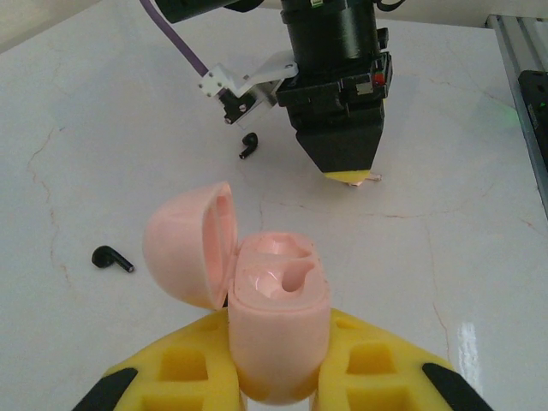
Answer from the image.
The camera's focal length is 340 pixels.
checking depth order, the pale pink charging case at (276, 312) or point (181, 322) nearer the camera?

the pale pink charging case at (276, 312)

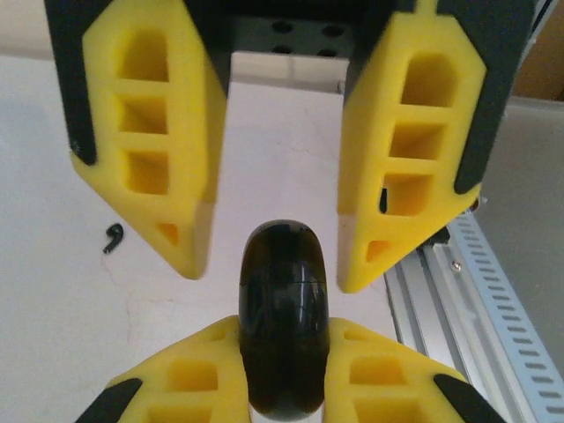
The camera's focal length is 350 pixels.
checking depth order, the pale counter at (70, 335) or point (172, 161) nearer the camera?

point (172, 161)

